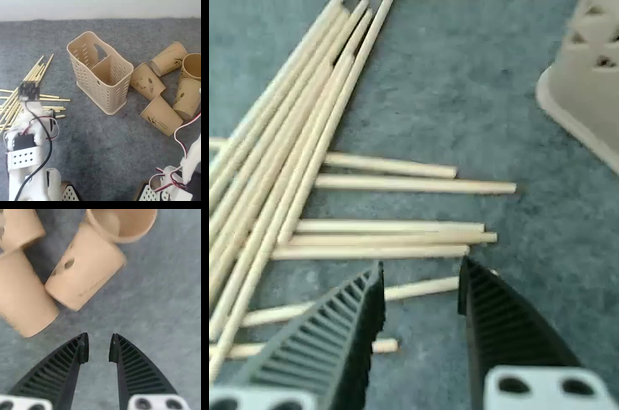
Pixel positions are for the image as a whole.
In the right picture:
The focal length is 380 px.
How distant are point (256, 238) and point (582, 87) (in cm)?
17.4

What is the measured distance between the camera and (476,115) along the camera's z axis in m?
0.212

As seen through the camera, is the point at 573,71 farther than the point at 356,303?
Yes

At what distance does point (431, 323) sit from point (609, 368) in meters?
0.081

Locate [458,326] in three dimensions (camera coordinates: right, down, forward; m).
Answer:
(0.021, 0.057, 0.180)

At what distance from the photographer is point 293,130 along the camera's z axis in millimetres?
212

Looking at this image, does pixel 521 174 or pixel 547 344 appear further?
pixel 521 174

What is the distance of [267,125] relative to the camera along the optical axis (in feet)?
0.723

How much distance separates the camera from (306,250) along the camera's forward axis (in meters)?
0.196

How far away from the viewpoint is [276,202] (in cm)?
20.2

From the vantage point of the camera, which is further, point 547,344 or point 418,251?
point 418,251

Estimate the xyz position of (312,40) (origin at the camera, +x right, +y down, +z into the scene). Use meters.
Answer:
(-0.060, -0.097, 0.231)

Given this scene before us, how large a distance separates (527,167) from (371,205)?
0.277ft

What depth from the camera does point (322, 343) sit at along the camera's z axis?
90mm

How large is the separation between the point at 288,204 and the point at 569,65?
0.152 meters

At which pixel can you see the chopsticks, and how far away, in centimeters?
[306,171], 20.6 centimeters

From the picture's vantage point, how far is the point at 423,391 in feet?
0.570

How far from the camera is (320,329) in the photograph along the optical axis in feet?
0.313
